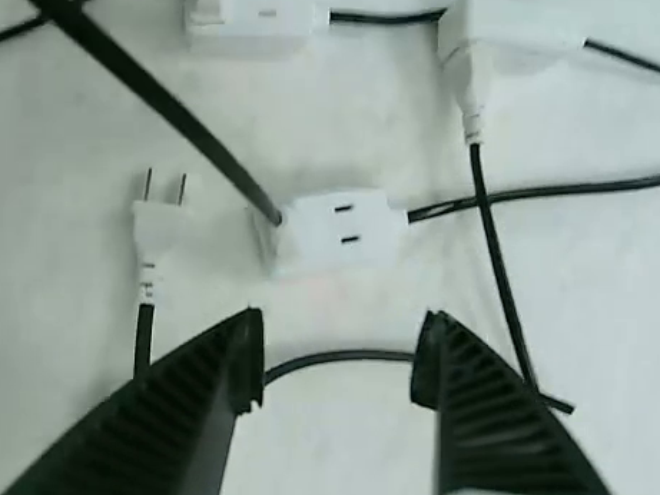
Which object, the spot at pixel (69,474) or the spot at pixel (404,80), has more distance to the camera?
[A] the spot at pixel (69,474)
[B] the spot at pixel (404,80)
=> B
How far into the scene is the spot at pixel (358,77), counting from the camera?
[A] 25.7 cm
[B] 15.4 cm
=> A
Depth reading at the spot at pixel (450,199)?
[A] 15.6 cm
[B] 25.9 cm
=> B
